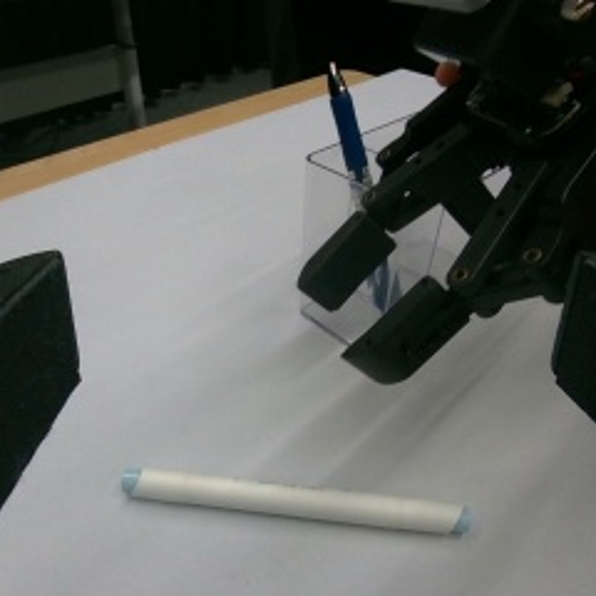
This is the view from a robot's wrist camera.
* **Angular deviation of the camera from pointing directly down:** 51 deg
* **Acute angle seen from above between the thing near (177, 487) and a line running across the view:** 5 deg
